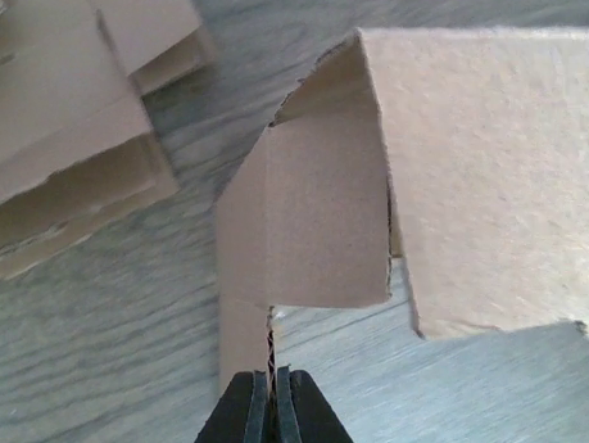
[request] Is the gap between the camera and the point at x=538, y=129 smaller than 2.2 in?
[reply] no
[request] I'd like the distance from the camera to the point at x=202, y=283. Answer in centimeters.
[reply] about 32.4 cm
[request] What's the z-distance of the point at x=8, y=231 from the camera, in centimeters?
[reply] about 27.5 cm
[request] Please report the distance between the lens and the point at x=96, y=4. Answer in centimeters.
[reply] about 31.7 cm
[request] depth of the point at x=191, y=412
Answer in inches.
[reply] about 12.5 in
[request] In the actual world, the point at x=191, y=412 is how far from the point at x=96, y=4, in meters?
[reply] about 0.270 m
